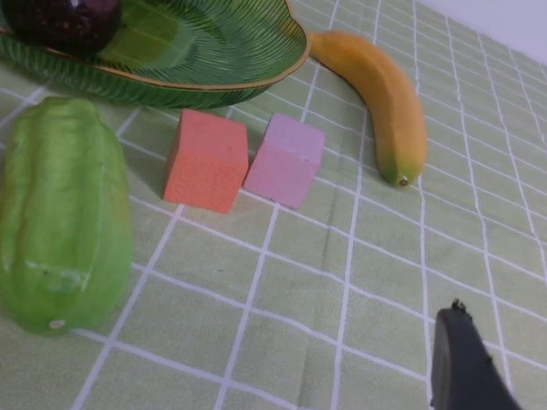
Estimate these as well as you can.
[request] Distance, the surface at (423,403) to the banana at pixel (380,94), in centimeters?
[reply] Close to 24.2cm.
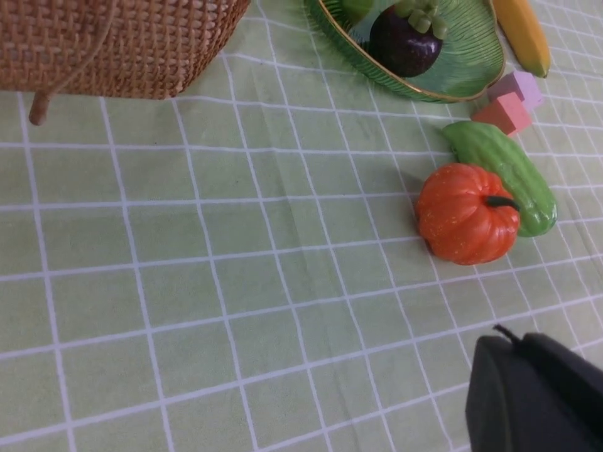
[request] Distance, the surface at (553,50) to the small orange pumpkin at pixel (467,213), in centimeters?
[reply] Close to 41.5cm.
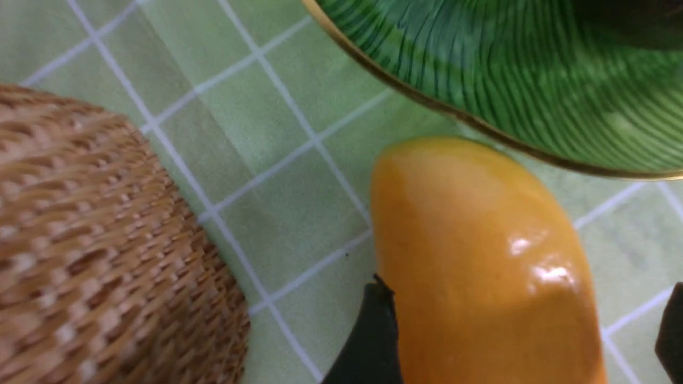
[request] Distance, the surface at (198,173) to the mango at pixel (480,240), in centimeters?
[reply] Close to 10.9cm.
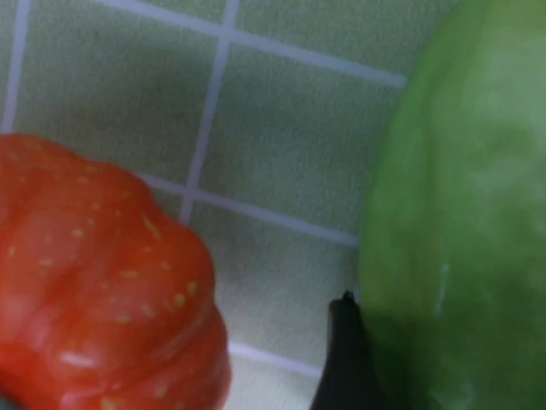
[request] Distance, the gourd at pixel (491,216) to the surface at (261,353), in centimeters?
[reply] Close to 8.1cm.
